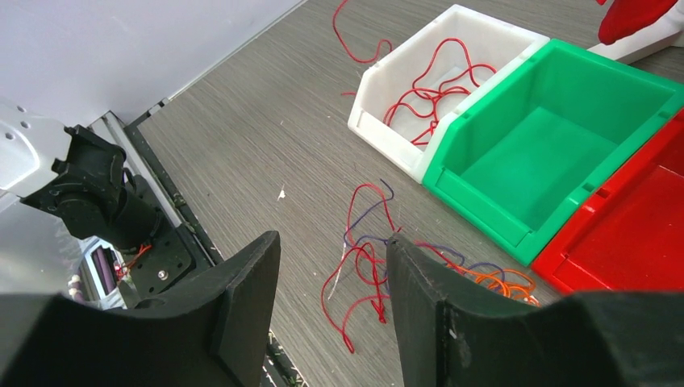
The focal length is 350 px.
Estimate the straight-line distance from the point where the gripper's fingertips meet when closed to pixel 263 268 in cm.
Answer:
4.0

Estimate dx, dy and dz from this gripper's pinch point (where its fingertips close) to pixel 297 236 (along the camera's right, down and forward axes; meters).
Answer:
(-0.042, 0.025, 0.239)

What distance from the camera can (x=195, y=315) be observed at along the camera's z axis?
6.3 cm

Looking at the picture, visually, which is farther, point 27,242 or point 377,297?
point 27,242

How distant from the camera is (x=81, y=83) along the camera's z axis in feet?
1.894

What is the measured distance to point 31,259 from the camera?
481 mm

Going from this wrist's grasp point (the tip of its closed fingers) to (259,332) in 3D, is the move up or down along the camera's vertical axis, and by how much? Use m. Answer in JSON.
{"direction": "down", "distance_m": 0.024}

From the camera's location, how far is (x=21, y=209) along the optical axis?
0.544m

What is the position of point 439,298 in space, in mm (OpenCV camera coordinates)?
(22, 22, 76)

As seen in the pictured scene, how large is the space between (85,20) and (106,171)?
343 mm

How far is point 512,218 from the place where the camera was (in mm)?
288

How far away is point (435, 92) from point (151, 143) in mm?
435

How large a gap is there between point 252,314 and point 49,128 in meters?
0.340

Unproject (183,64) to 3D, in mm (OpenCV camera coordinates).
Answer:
(-294, -254, 661)

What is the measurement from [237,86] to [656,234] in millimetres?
551

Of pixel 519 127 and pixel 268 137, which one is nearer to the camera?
pixel 519 127

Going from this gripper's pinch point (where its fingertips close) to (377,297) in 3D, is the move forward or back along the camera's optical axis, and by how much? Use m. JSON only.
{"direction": "forward", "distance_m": 0.179}

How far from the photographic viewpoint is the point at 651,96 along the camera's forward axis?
28.4cm

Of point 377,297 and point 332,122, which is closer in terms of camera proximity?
point 377,297

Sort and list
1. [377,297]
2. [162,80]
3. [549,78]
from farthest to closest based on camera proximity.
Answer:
[162,80] > [549,78] > [377,297]

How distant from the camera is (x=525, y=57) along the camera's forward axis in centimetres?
32.8

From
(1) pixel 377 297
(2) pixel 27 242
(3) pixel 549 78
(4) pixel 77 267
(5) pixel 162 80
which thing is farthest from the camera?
(5) pixel 162 80

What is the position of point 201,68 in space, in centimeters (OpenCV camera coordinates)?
(-27.0, -25.7, 68.7)

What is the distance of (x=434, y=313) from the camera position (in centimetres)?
7.5

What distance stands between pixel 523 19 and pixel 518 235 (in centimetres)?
34.3

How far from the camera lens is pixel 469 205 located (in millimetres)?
311

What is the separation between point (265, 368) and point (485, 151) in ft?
1.010
